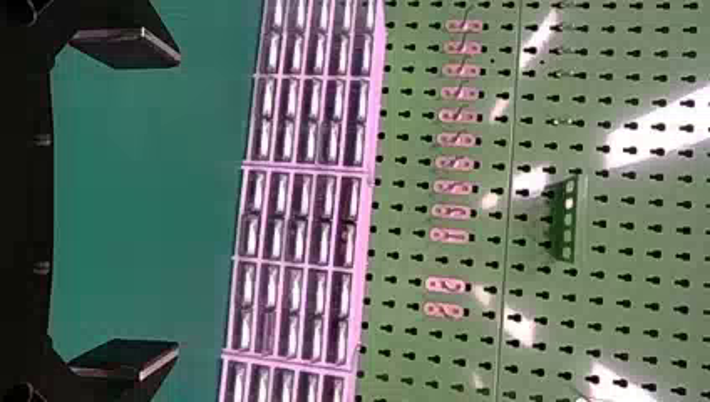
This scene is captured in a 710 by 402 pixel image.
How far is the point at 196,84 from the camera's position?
0.499 meters

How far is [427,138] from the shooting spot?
765mm

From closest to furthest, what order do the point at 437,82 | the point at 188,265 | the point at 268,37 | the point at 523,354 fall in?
the point at 188,265 < the point at 268,37 < the point at 523,354 < the point at 437,82

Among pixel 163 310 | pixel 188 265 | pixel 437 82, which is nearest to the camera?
pixel 163 310

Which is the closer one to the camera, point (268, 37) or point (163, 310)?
point (163, 310)

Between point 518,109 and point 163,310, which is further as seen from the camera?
point 518,109

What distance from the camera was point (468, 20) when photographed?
0.768m

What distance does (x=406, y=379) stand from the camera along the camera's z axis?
737 mm

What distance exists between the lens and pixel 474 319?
71.6 cm

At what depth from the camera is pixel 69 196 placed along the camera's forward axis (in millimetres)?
330

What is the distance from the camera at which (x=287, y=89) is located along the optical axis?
2.133ft

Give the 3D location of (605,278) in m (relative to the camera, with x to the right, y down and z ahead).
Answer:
(0.479, 0.144, 0.690)

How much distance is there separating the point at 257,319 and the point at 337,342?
143 millimetres

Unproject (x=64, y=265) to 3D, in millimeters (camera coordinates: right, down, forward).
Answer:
(-270, 56, 330)

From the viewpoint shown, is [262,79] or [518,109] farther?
[518,109]

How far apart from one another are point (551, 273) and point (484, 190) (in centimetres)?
20.8

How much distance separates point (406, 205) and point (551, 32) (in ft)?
1.538

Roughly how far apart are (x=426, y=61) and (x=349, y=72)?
0.228 metres

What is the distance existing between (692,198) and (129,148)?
938 mm

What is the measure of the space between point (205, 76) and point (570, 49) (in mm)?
705

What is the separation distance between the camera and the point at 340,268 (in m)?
0.603

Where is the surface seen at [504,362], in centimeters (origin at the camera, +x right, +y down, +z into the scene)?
(29.0, 30.9, 70.2)

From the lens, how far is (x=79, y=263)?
34.6 centimetres
